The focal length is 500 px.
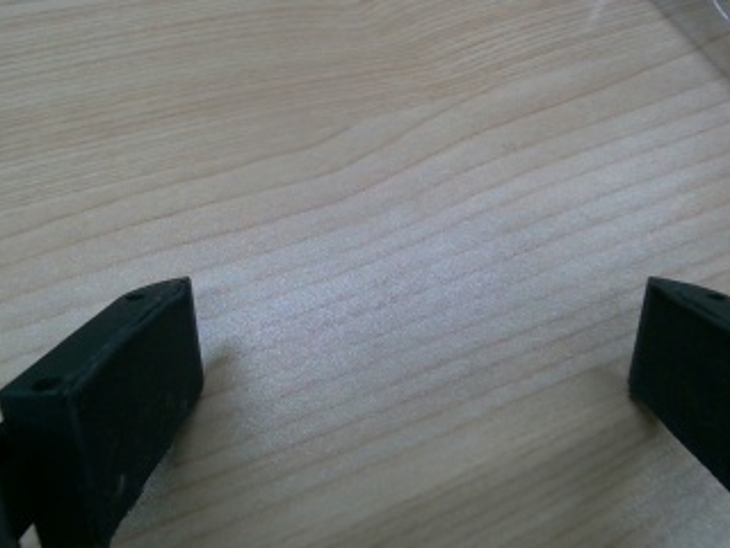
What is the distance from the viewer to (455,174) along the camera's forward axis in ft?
0.468

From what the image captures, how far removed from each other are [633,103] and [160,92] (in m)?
0.148

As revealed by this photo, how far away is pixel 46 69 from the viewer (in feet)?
0.482

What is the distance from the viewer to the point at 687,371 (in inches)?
3.09

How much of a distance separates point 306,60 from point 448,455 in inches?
4.86

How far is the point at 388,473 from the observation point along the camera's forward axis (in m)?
0.109

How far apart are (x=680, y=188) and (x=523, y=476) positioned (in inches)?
3.92

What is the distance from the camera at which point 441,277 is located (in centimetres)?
12.9

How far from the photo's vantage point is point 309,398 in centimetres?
11.4

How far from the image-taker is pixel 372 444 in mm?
111

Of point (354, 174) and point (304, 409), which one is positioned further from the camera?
point (354, 174)

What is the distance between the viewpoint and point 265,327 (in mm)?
118

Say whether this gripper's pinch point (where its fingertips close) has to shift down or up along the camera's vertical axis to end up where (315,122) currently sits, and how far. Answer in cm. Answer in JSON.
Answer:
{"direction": "up", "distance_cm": 5.3}

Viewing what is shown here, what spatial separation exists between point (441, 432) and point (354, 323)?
0.108 feet

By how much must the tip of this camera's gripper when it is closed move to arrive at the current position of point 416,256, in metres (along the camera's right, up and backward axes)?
(0.003, 0.012, -0.018)

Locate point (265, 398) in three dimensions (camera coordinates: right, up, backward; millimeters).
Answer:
(-22, -28, -113)

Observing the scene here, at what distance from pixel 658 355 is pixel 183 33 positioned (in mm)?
160

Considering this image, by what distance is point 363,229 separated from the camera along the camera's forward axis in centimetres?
13.4

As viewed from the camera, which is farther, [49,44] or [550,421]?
[49,44]

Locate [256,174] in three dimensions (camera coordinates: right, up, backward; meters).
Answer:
(-0.030, 0.028, -0.139)

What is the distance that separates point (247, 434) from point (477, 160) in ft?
0.320

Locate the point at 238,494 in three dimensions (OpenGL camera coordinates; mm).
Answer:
(-27, -47, -104)

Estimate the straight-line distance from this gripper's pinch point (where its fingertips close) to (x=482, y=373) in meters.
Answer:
0.026

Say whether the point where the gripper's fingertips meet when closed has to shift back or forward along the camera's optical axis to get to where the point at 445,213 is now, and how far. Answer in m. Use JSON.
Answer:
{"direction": "forward", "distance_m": 0.024}
